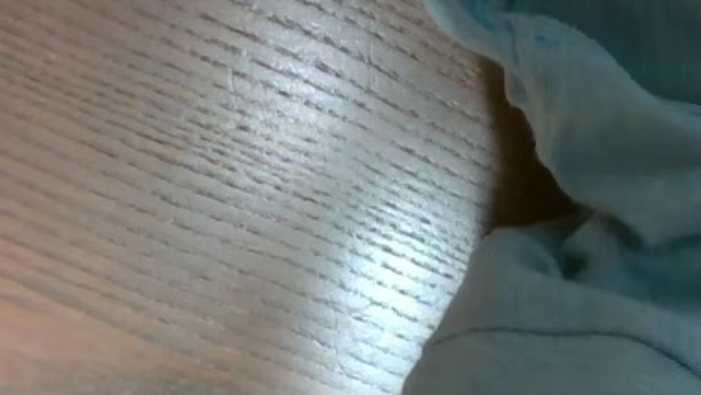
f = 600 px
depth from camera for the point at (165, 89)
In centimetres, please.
Roughly 13.9 centimetres.

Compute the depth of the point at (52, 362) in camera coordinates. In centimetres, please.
It's 19.2 centimetres away.

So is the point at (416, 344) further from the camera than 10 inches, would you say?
no

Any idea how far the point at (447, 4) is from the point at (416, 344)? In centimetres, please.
~9.2 centimetres

